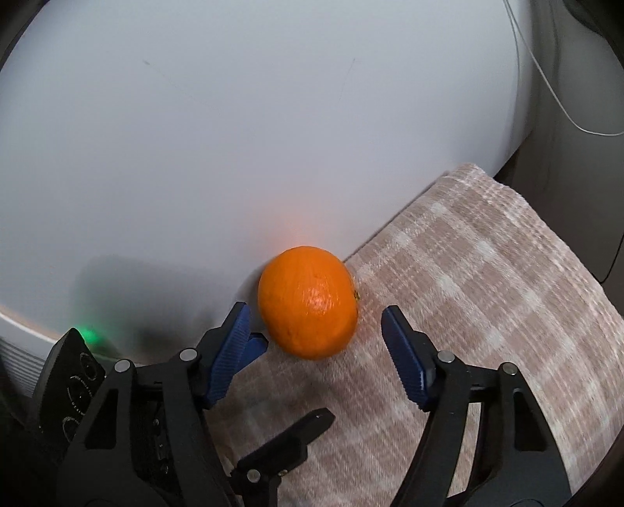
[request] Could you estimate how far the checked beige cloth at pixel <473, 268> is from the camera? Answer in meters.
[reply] It's about 0.135 m away.
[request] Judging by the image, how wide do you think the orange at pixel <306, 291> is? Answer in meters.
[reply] 0.056 m
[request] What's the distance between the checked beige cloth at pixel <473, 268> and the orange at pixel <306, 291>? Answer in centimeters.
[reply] About 11.2 cm, straight-line.
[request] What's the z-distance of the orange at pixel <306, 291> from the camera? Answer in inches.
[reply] Approximately 4.8 in.
